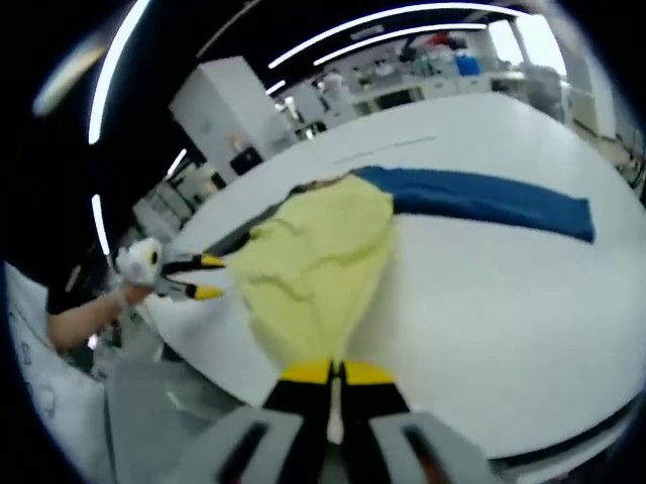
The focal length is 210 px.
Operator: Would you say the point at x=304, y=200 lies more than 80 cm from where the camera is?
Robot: No.
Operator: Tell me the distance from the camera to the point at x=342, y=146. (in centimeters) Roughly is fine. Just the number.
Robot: 64
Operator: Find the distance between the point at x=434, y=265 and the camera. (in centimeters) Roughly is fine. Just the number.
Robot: 20
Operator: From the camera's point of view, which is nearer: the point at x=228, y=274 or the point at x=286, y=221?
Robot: point at x=286, y=221
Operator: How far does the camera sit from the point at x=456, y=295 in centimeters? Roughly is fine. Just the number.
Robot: 17
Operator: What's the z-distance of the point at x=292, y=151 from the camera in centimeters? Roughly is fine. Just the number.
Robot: 101
